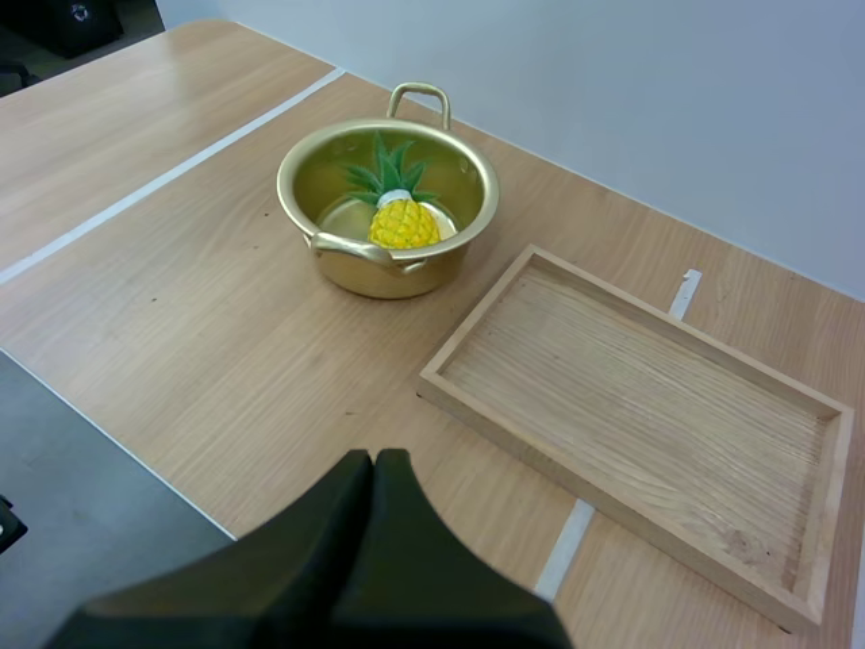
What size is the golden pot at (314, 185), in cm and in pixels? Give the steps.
Real size ≈ 15.6 cm
Edge pixels: (349, 122), (444, 282)
Apparent size = √((444 - 349)² + (282 - 122)²) = 186 px
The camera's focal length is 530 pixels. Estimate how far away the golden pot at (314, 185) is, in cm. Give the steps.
Depth = focal length × real size / apparent size = 530 × 15.6 / 186 = 44.5 cm
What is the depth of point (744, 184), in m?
0.449
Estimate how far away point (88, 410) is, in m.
0.336
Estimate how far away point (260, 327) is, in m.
0.387
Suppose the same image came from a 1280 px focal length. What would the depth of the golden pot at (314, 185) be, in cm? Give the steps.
Depth = focal length × real size / apparent size = 1280 × 15.6 / 186 = 107.4 cm
